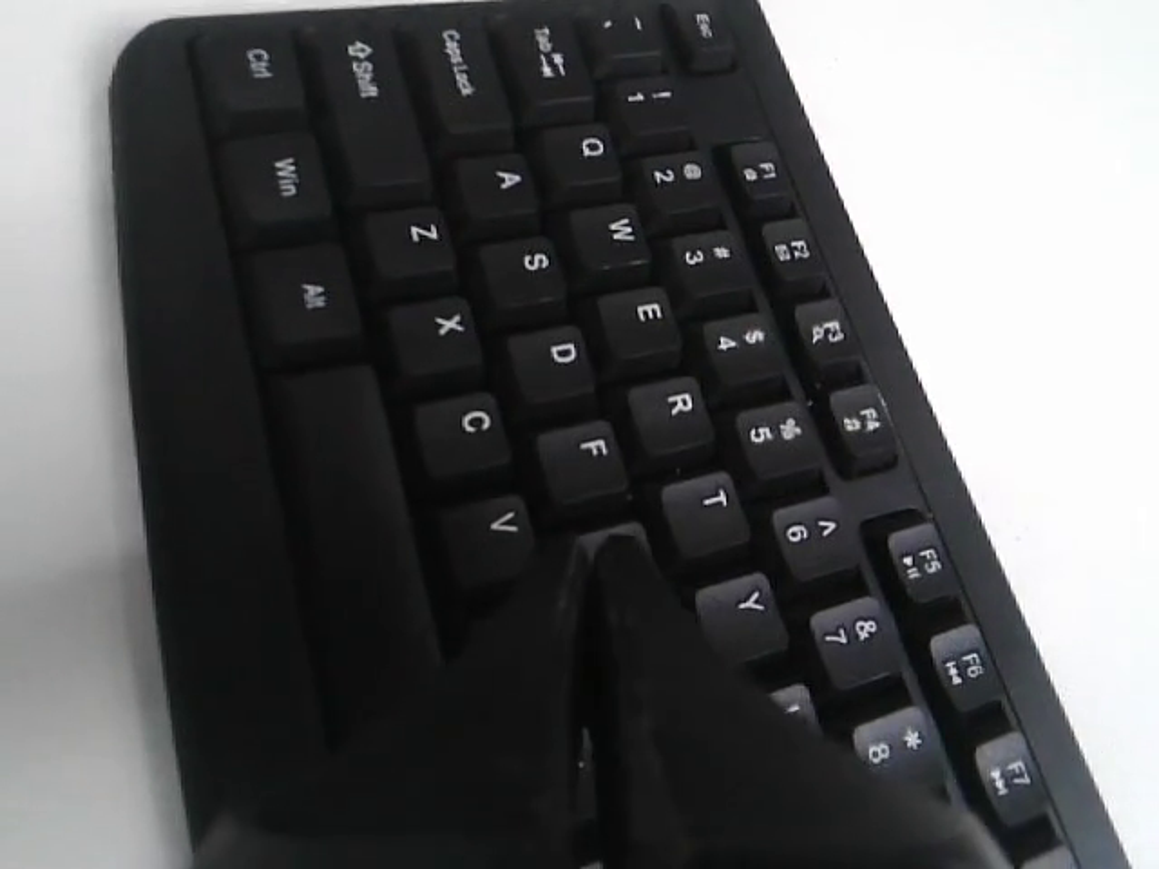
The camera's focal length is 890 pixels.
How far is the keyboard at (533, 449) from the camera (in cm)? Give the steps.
True size ~ 14.8 cm
Edges: (142, 472), (937, 427)
Size in pixels = sqrt((937 - 142)**2 + (472 - 427)**2) = 796 px
Depth = focal length * true size / size in pixels = 890 * 14.8 / 796 = 16.5 cm
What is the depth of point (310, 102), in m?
0.173
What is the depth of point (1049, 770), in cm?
16.1
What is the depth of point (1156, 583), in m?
0.213
